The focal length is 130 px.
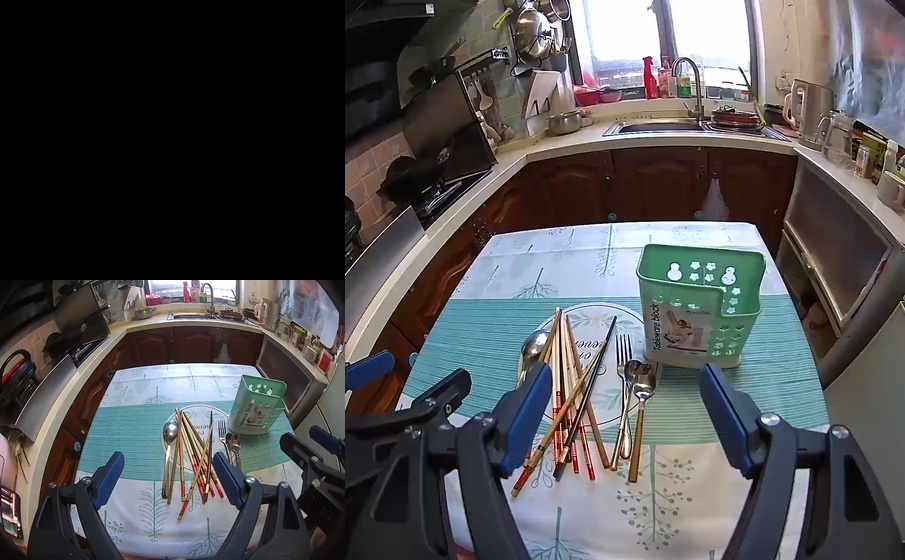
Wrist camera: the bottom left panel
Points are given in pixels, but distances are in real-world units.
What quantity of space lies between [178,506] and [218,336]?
1100 mm

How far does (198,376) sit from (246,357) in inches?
32.32

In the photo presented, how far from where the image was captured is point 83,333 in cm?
52.9

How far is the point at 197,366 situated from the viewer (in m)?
0.580

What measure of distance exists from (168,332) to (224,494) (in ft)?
3.350

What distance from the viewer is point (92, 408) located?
535 millimetres

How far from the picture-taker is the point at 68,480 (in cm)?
33.0

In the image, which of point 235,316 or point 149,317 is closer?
point 235,316

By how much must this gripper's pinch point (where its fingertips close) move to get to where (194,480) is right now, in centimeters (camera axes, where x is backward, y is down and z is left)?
(-14.1, 10.9, -5.6)

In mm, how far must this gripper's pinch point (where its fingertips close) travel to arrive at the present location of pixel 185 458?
205

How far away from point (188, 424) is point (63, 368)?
51.2 cm

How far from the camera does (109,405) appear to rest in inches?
17.72

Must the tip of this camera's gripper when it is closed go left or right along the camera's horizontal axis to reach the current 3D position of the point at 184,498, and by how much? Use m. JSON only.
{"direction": "right", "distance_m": 0.033}

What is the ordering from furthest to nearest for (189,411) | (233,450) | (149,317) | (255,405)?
(149,317) > (189,411) > (233,450) > (255,405)

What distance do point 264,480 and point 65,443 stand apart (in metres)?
0.626

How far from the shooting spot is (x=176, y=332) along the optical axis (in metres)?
0.849

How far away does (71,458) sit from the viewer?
37.4 cm

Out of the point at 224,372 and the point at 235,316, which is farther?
the point at 235,316

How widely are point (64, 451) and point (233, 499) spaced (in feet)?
1.636

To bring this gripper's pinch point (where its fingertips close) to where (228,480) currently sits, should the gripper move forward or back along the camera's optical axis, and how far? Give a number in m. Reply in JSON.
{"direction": "back", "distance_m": 0.045}

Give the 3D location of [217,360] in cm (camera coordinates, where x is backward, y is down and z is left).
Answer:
(-102.5, -49.4, -40.8)

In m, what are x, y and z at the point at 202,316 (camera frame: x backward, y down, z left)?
(-0.949, -0.942, -0.305)

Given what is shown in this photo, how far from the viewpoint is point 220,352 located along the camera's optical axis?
0.962 meters

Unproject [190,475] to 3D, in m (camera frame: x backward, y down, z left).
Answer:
(-0.291, 0.138, -0.049)

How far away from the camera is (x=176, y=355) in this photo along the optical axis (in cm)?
100.4

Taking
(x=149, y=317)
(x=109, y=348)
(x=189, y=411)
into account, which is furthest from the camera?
(x=149, y=317)

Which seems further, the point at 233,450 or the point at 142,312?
the point at 142,312
